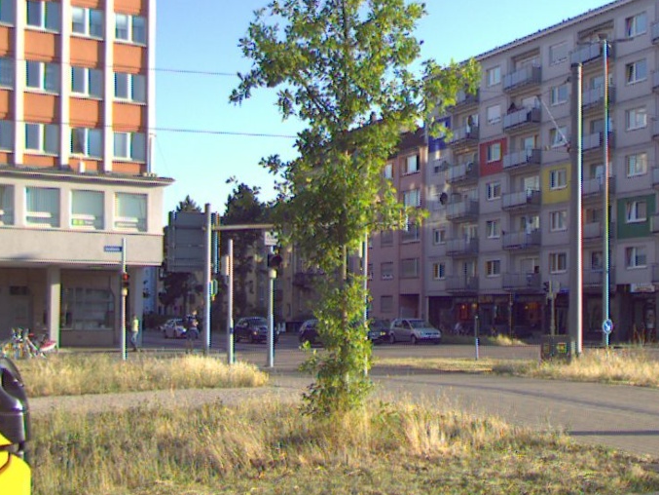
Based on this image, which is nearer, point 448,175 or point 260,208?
point 260,208

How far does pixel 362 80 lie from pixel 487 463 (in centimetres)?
430

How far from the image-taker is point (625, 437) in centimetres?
1043

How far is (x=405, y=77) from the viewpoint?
396 inches

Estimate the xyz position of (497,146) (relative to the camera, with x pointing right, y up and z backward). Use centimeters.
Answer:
(1273, 722, -7168)

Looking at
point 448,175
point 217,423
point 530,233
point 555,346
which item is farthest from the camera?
point 448,175

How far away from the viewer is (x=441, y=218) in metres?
78.2

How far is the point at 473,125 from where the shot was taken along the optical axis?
245 feet

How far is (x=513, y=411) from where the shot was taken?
12.3 metres

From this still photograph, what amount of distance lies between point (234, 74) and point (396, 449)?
4.06m

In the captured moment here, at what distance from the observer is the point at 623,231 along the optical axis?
59.7 m

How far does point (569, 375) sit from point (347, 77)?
10.1m

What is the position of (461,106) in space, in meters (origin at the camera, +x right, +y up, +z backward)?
(10.79, 10.79, -77.04)

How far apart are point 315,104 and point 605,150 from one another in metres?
55.0

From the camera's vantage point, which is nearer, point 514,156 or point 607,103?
point 607,103

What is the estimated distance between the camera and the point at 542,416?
1212cm

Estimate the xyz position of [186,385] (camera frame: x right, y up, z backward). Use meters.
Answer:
(-2.32, -2.17, -15.73)

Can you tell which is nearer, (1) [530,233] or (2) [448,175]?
(1) [530,233]

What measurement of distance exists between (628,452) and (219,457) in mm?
4042

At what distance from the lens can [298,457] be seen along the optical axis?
359 inches

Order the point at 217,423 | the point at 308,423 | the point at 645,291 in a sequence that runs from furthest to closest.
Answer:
the point at 645,291
the point at 217,423
the point at 308,423

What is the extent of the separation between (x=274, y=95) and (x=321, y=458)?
11.8 ft

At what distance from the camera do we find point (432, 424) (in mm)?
11036
